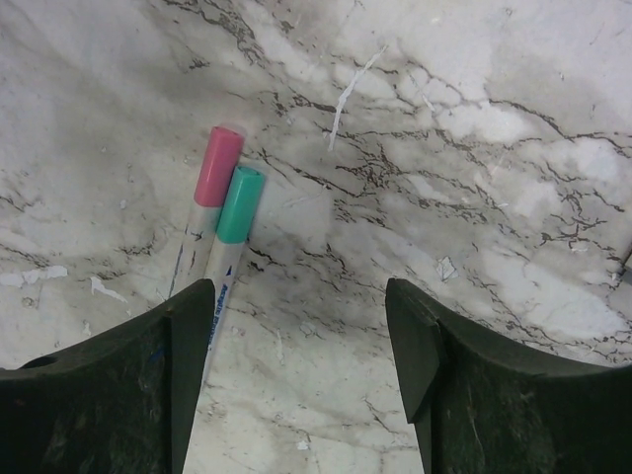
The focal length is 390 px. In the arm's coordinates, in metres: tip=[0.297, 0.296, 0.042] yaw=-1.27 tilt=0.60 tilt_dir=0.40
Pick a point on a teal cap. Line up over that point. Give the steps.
Teal cap: pixel (240, 205)
Where the gripper would land: (305, 264)
Error right in the image ≈ -0.026 m
Error up in the image ≈ 0.028 m
Image right, in the arm's axes = (cos(yaw), sin(yaw)) = (cos(-1.27), sin(-1.27)) = (0.296, -0.955)
Image up, in the arm's axes = (-sin(yaw), cos(yaw)) = (0.955, 0.296)
Move = error right × image right + error up × image up = -0.026 × (0.296, -0.955) + 0.028 × (0.955, 0.296) = (0.019, 0.033) m
Goal = tip + move = (0.297, 0.296) + (0.019, 0.033) = (0.316, 0.329) m
Length of the move = √(0.019² + 0.033²) = 0.038 m
Lined up to begin with (within 0.02 m)? 0.038 ≥ 0.02, so no
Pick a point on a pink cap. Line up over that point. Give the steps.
Pink cap: pixel (217, 166)
Where the gripper would land: (305, 264)
Error right in the image ≈ -0.033 m
Error up in the image ≈ 0.044 m
Image right, in the arm's axes = (cos(yaw), sin(yaw)) = (cos(-1.27), sin(-1.27)) = (0.296, -0.955)
Image up, in the arm's axes = (-sin(yaw), cos(yaw)) = (0.955, 0.296)
Move = error right × image right + error up × image up = -0.033 × (0.296, -0.955) + 0.044 × (0.955, 0.296) = (0.032, 0.045) m
Goal = tip + move = (0.297, 0.296) + (0.032, 0.045) = (0.329, 0.341) m
Length of the move = √(0.032² + 0.045²) = 0.055 m
Lined up to begin with (within 0.02 m)? 0.055 ≥ 0.02, so no
